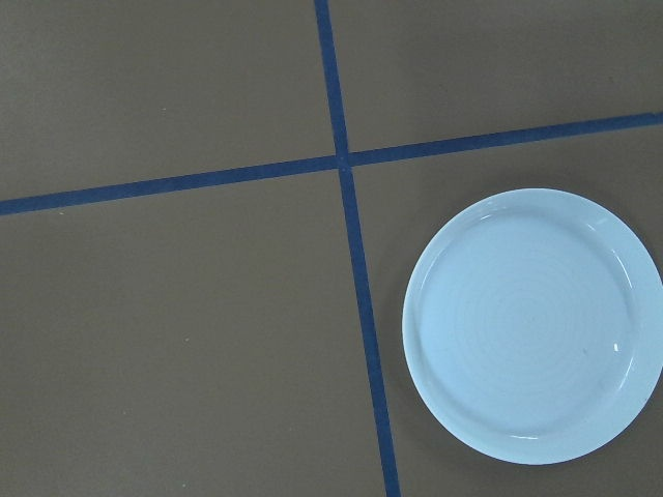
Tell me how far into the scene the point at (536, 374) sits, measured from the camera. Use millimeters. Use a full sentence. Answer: In camera coordinates, the point at (536, 374) has a depth of 352 mm.
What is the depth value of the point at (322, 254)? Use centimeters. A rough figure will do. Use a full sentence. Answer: Measured from the camera, the point at (322, 254) is 35 cm away.
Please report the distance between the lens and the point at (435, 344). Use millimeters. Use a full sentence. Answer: The point at (435, 344) appears at a camera distance of 349 mm.
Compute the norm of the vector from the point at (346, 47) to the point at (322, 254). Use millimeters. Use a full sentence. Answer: The direct distance between the point at (346, 47) and the point at (322, 254) works out to 154 mm.
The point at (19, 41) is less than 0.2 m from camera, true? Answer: No
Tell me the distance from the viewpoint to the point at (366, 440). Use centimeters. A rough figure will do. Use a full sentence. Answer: From the viewpoint of this photo, the point at (366, 440) is 35 cm away.
